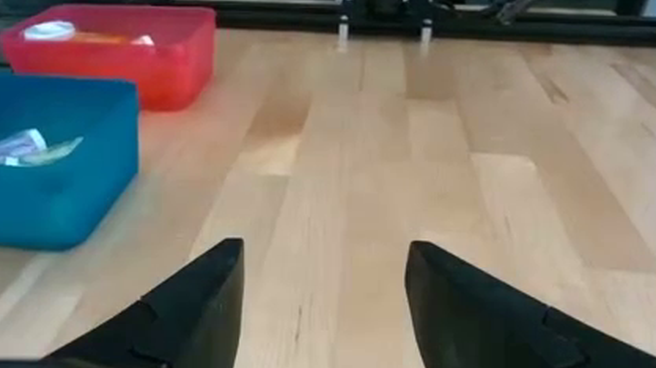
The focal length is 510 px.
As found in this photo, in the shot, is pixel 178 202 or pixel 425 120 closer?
pixel 178 202

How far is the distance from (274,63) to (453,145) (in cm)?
25.2

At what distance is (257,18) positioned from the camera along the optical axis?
702 millimetres

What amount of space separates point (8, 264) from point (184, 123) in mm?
207

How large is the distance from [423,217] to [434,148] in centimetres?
10.1

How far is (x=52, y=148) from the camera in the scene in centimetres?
37.7

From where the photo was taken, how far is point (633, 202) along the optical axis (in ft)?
1.243

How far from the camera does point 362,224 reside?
0.343 metres

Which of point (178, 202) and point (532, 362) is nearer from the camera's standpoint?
point (532, 362)

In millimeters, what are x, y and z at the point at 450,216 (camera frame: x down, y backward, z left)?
(22, -354, -82)

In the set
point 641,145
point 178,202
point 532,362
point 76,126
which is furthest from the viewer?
point 641,145

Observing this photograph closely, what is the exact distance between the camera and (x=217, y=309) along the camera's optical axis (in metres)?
0.078

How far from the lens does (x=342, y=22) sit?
2.231 ft

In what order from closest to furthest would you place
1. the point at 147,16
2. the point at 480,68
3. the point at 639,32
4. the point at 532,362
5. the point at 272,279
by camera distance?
the point at 532,362 < the point at 272,279 < the point at 147,16 < the point at 480,68 < the point at 639,32

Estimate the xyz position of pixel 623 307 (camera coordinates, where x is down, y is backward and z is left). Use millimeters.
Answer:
(67, -290, -159)

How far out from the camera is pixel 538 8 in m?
0.729

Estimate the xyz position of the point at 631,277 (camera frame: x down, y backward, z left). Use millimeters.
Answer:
(54, -311, -175)

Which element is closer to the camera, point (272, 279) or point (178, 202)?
point (272, 279)

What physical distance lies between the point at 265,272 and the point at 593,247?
0.676ft

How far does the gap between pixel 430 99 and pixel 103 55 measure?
31.6 centimetres

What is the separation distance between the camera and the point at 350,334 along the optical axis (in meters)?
0.263

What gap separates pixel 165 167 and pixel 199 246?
0.344ft

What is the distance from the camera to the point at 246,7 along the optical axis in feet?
2.419
